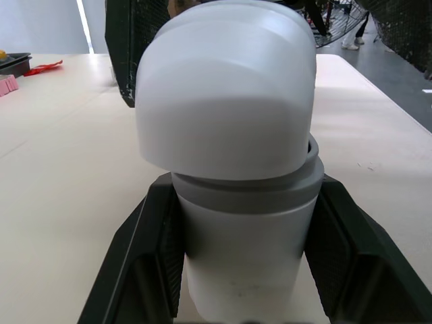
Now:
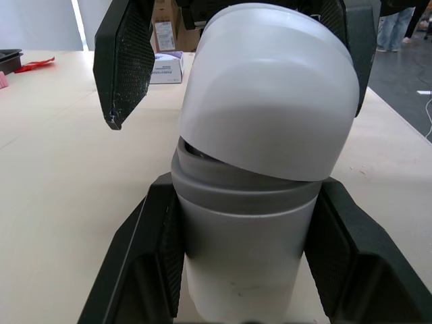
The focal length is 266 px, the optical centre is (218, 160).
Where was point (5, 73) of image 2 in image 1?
[15, 77]
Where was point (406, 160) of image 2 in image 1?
[414, 157]
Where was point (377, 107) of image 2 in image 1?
[384, 105]
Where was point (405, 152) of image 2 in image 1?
[413, 149]
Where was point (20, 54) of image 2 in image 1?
[29, 57]
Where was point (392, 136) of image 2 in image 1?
[399, 133]
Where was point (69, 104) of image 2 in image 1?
[78, 105]
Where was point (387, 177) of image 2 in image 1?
[395, 173]
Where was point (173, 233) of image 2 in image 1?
on the gripper
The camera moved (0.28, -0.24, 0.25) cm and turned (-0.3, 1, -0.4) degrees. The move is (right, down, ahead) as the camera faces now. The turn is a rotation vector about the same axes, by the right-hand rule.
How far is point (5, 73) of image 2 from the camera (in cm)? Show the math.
In image 1: (15, 77)
Lens distortion: too large to triangulate
Estimated depth ≈ 45.0 cm
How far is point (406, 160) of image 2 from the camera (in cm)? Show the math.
In image 1: (414, 157)
Lens distortion: small
Corrected for the turn = (414, 157) rotated by (0.3, -1, 0.4) degrees = (407, 157)
Parallax in y = 157 - 160 = -3 px, too small to triangulate
Estimated depth ≈ 19.6 cm
